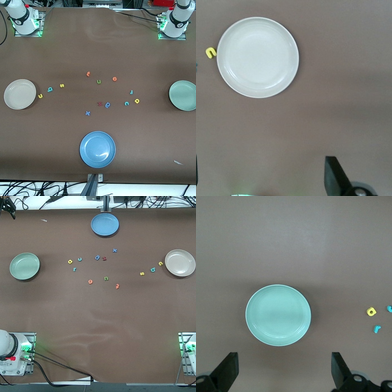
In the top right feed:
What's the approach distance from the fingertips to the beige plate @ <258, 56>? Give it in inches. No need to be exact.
approx. 16in
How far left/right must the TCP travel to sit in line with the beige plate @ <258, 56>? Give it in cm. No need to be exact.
3cm left
